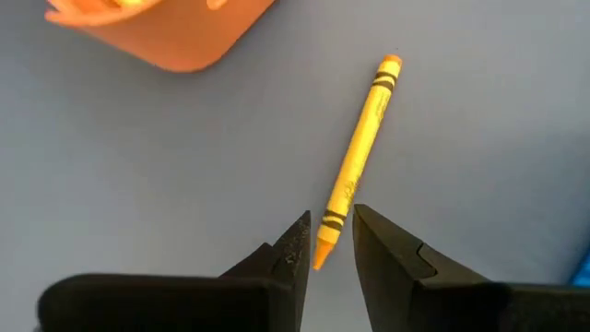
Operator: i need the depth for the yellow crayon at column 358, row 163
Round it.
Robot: I'd say 13 centimeters.
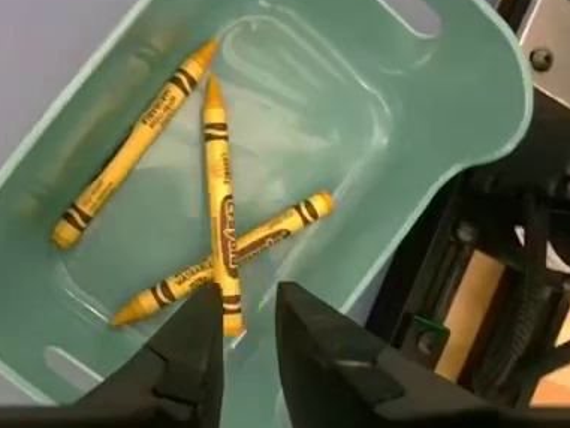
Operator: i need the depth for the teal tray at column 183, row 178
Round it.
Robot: I'd say 18 centimeters.
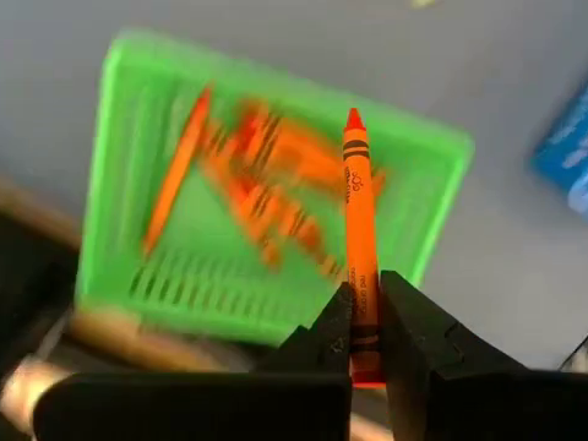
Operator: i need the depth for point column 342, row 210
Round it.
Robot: I'd say 23 centimeters.
